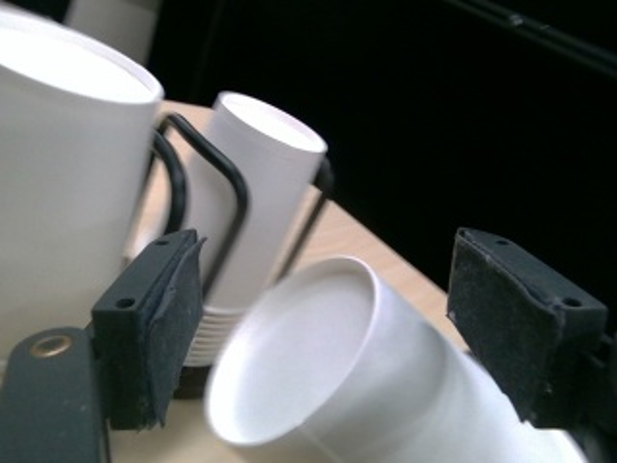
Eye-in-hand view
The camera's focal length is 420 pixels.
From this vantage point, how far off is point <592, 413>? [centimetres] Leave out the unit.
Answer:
6.7
